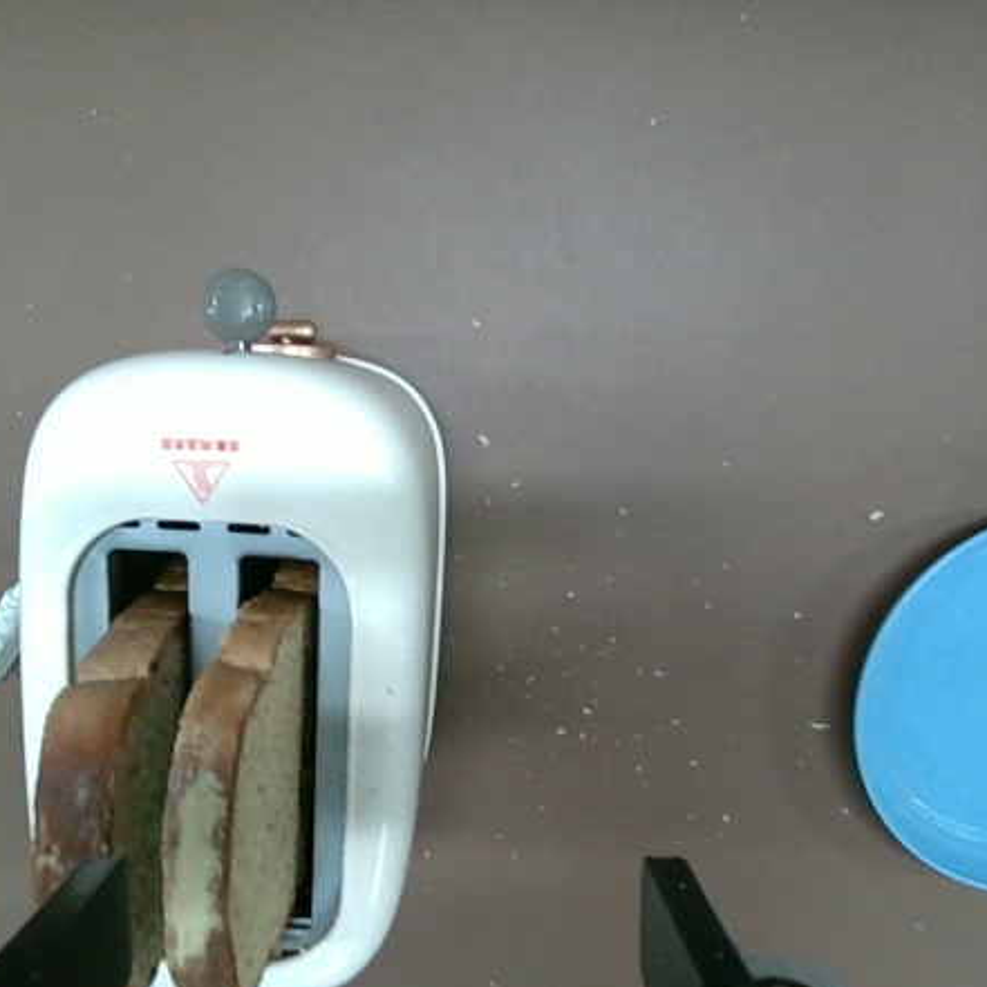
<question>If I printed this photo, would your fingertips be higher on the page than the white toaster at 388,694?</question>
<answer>no</answer>
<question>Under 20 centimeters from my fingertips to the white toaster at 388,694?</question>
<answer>yes</answer>
